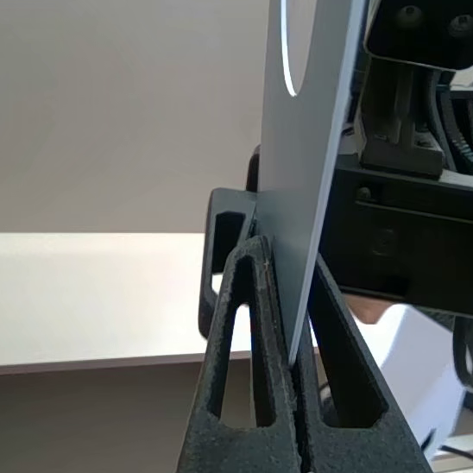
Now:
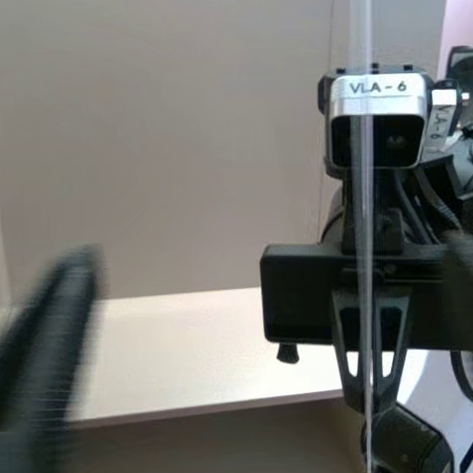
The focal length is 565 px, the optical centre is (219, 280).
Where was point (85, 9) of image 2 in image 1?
out of view
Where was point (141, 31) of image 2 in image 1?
out of view
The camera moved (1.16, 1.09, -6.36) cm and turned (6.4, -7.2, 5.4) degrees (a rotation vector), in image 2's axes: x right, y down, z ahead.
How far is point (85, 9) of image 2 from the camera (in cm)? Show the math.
In image 1: out of view, so can't triangulate
Depth by eye ≈ 109.5 cm
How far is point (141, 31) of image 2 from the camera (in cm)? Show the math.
In image 1: out of view, so can't triangulate
Depth by eye ≈ 112.9 cm
